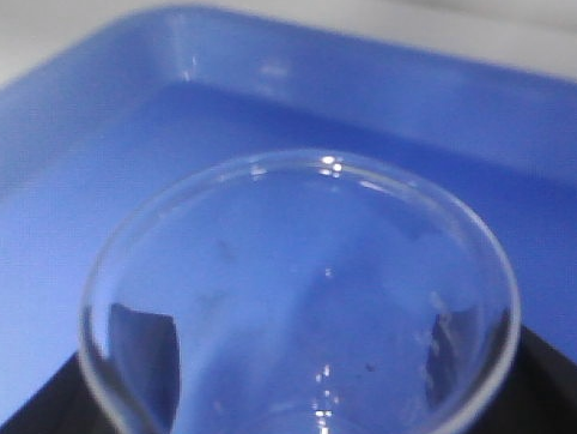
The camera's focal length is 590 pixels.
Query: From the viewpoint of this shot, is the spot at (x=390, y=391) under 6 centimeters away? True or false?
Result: False.
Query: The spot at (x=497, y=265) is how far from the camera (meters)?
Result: 0.191 meters.
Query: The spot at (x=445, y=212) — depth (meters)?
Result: 0.192 meters.
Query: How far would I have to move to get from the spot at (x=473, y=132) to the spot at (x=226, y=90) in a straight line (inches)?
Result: 4.6 inches.
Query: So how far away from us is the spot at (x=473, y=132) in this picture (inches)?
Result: 9.2 inches.
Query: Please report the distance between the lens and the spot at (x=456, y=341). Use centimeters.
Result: 10.1 centimeters.
